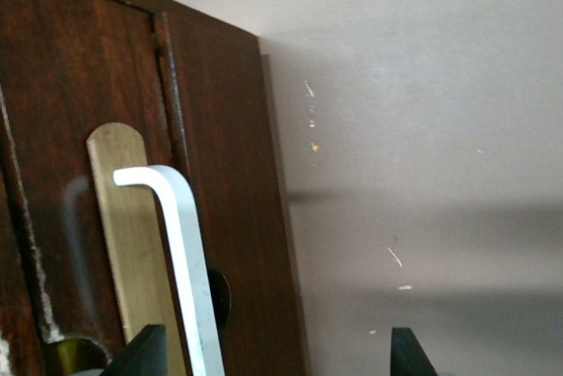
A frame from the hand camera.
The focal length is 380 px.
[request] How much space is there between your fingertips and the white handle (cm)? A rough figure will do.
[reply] 8 cm.
